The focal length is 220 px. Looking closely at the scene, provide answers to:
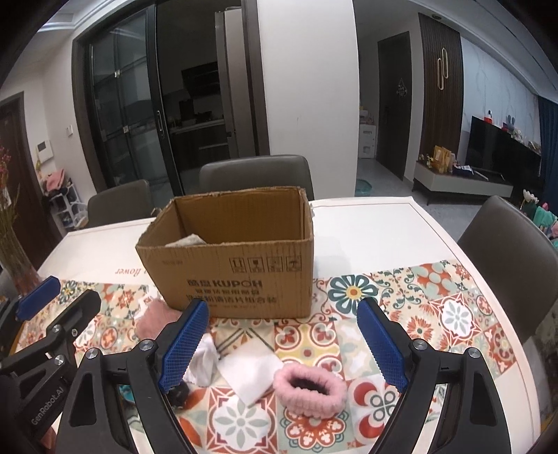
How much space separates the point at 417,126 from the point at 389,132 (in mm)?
790

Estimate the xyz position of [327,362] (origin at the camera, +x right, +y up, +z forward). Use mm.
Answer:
(62, -166, 256)

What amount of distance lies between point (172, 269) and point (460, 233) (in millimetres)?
2293

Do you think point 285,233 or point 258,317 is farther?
point 285,233

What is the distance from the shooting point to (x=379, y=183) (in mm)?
2461

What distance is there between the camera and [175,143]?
9.571 feet

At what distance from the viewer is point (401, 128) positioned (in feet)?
7.51

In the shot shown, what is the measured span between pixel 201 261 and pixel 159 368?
0.625 ft

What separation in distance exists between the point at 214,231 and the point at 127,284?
25.5cm

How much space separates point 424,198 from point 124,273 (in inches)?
107.18

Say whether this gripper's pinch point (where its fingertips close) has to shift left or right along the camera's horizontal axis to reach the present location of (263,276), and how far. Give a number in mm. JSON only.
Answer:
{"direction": "left", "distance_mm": 23}

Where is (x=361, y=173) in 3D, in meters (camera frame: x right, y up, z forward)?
(1.105, 0.946, 2.769)

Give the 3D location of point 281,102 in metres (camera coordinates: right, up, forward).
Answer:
(-0.006, 0.836, 1.112)

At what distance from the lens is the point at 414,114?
6.235 ft

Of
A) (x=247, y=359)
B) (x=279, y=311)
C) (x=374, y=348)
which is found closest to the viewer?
(x=374, y=348)

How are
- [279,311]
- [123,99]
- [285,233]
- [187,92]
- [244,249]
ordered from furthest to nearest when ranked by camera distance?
[187,92] → [123,99] → [285,233] → [279,311] → [244,249]

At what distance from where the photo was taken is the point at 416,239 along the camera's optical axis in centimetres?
44.7

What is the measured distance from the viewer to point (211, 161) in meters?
3.15

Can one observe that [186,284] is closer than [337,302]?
Yes

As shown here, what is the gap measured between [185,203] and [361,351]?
1.231 feet

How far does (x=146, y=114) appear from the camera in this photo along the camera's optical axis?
3.751ft

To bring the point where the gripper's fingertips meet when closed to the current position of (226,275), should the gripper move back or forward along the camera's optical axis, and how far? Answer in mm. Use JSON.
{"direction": "forward", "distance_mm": 125}

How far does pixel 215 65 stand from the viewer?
2.36 meters

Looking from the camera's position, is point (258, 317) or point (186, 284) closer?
point (186, 284)

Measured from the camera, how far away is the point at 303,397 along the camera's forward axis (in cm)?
18.1

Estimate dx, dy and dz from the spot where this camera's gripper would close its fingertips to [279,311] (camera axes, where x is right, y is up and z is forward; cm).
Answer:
(-0.5, -6.7, 17.3)

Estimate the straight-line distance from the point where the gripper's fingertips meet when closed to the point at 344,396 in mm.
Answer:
147
